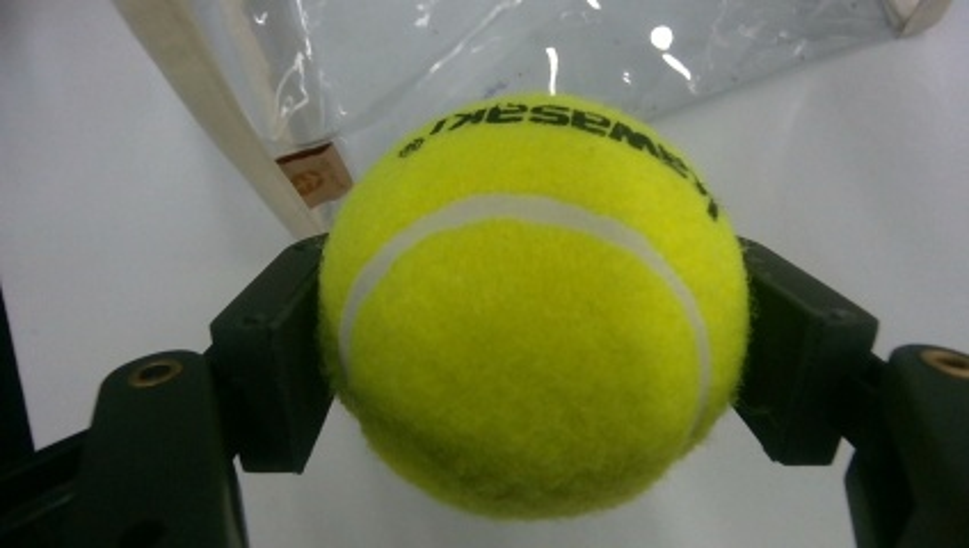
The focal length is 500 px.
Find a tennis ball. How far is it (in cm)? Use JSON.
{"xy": [533, 291], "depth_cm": 6.3}
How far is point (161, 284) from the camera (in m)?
0.21
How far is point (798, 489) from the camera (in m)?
0.17
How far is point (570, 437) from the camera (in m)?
0.06
